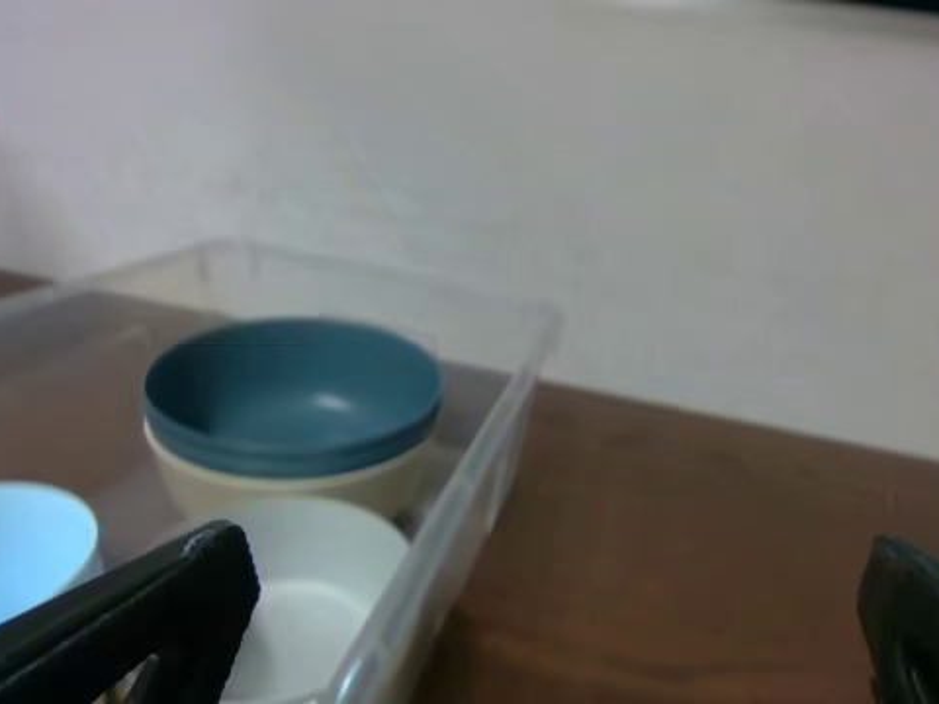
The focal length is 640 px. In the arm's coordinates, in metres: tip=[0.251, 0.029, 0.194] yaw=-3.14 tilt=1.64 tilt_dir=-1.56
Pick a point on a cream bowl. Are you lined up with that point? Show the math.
Cream bowl: pixel (280, 480)
Going straight down, the gripper lands: below the picture
Error right in the picture ≈ -0.125 m
Error up in the picture ≈ 0.194 m
Picture right, in the arm's axes = (cos(yaw), sin(yaw)) = (cos(-3.14), sin(-3.14)) = (-1.000, -0.002)
Picture up, in the arm's axes = (-sin(yaw), cos(yaw)) = (0.002, -1.000)
Move = error right * picture right + error up * picture up = -0.125 * (-1.000, -0.002) + 0.194 * (0.002, -1.000) = (0.125, -0.194) m
Target = tip + move = (0.251, 0.029) + (0.125, -0.194) = (0.376, -0.165) m
Length of the move = sqrt(0.125^2 + (-0.194)^2) = 0.231 m
Lined up (within 0.02 m)? 0.231 >= 0.02, so no
